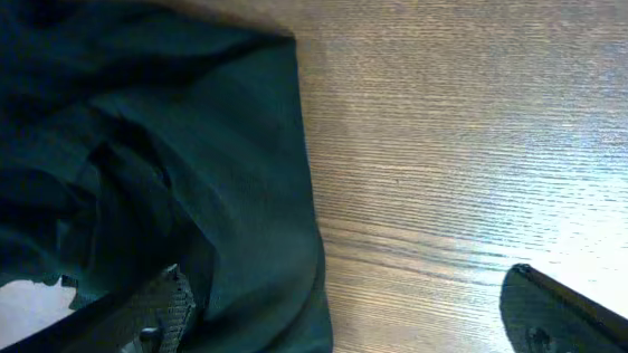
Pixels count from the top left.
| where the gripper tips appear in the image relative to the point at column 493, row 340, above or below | Above. |
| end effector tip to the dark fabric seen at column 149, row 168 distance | 17 centimeters. |
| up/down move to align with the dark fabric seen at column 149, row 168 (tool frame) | Down: 3 centimeters. |
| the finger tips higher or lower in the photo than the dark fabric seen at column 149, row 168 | Lower. |
